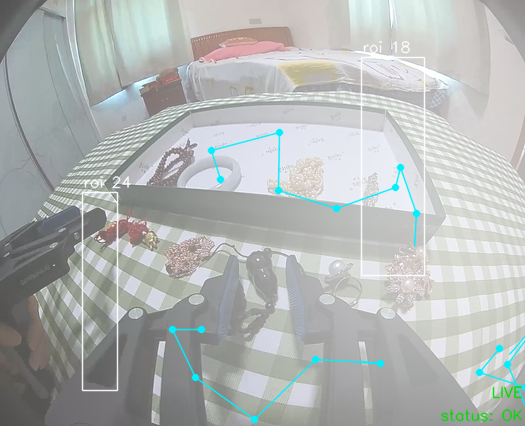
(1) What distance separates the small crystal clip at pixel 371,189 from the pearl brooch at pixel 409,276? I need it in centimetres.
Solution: 8.6
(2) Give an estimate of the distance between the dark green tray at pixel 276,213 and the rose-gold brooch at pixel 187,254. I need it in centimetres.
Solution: 7.2
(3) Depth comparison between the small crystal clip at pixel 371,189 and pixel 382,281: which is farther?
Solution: small crystal clip at pixel 371,189
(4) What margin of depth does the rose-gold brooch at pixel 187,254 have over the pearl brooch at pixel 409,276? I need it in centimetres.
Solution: 4.3
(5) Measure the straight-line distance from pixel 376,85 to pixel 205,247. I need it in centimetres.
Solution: 89.2
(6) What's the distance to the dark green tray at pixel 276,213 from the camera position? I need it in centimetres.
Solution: 13.9
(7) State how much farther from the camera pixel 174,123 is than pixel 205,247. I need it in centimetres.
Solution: 14.1
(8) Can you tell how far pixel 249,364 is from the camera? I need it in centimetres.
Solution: 9.0
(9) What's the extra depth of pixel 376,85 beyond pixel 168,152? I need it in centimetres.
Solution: 38.4
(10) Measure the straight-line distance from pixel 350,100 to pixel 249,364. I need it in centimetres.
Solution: 53.7
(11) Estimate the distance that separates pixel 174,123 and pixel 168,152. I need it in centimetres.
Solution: 8.9
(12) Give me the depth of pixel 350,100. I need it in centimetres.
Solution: 41.3
